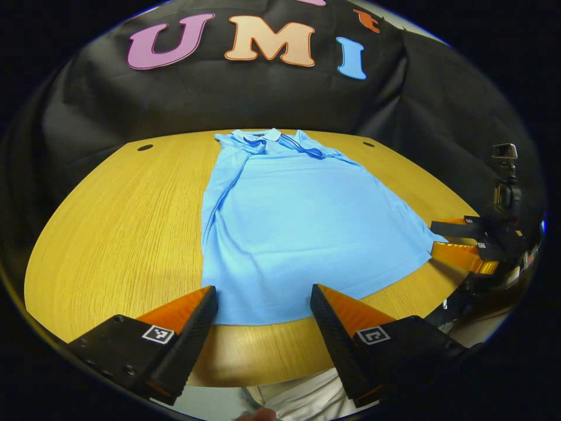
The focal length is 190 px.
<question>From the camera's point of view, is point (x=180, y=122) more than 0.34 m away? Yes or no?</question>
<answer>yes</answer>
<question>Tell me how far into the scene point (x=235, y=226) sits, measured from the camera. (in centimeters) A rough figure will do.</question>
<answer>22 cm</answer>
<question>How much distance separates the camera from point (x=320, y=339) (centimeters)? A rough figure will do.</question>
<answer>12 cm</answer>
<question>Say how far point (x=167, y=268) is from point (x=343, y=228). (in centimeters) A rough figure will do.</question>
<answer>22 cm</answer>
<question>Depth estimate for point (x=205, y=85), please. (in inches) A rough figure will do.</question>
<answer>18 in</answer>
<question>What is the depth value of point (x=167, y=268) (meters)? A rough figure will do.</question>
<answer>0.16 m</answer>
